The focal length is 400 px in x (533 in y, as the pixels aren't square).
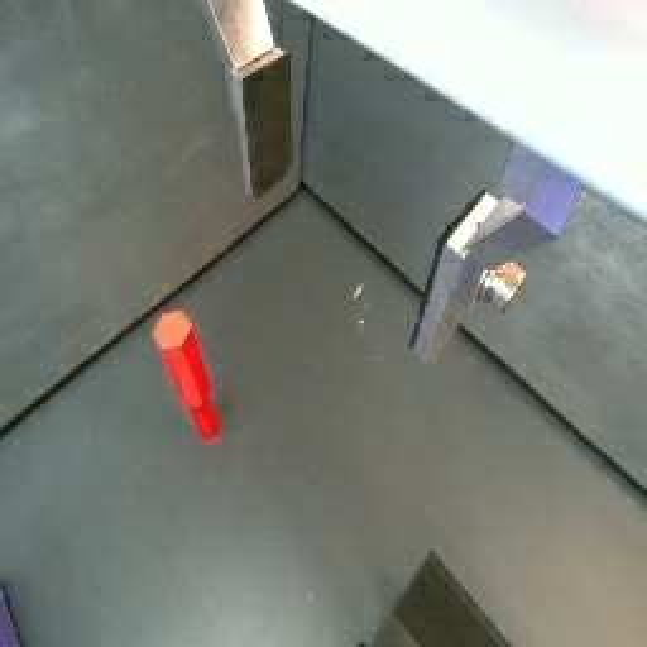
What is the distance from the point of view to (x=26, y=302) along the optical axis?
0.308 m

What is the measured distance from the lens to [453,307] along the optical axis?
0.404 ft

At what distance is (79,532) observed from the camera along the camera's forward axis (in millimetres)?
275

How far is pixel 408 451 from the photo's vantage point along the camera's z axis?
0.304 metres

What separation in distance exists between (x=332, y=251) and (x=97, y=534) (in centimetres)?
27.0

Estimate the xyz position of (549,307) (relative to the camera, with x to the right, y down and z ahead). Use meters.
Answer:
(0.186, -0.012, 0.313)

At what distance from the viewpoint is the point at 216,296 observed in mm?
374

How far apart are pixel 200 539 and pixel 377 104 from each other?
32.6 cm

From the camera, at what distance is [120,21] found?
0.335 meters

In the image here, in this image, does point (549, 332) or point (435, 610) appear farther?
point (549, 332)

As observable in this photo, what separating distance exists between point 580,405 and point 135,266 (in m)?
0.377

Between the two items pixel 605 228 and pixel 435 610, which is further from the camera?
pixel 605 228

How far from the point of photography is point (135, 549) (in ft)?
0.886

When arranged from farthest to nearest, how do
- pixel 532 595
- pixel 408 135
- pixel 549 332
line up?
pixel 408 135 → pixel 549 332 → pixel 532 595

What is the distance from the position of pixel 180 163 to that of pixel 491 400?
12.45 inches

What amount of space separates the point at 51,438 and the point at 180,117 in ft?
0.767

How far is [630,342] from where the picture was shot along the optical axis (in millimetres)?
285

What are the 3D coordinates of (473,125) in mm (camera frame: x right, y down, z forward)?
(135, -129, 337)

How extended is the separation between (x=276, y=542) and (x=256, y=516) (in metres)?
0.020

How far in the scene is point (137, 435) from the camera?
0.309m

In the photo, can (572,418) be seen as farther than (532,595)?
Yes

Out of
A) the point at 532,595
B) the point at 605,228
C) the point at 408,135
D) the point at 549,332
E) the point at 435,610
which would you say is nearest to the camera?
the point at 435,610

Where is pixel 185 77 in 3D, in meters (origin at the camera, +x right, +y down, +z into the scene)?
(-0.121, -0.174, 0.366)
